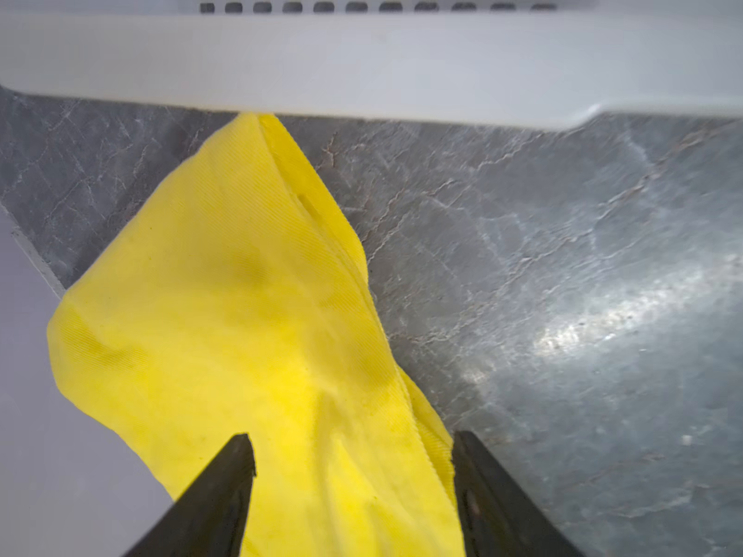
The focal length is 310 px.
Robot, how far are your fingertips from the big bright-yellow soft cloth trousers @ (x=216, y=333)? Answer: 10.1 cm
